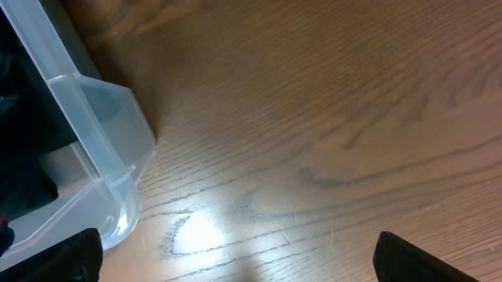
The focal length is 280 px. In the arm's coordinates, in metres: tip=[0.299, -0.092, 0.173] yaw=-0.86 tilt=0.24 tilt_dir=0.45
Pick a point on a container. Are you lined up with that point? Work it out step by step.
Container: pixel (79, 211)
Spot straight below the gripper: (227, 149)
Offset right in the picture ≈ -0.154 m
Offset up in the picture ≈ -0.065 m
Picture right, in the arm's axes = (cos(yaw), sin(yaw)) = (cos(-0.86), sin(-0.86)) = (0.652, -0.758)
Picture up, in the arm's axes = (-sin(yaw), cos(yaw)) = (0.758, 0.652)
Move = offset right * picture right + offset up * picture up = -0.154 * (0.652, -0.758) + (-0.065) * (0.758, 0.652) = (-0.150, 0.074) m
Goal = tip + move = (0.299, -0.092) + (-0.150, 0.074) = (0.149, -0.018) m
Length of the move = sqrt((-0.150)^2 + 0.074^2) = 0.167 m
Lined up (within 0.02 m)? 0.167 >= 0.02, so no
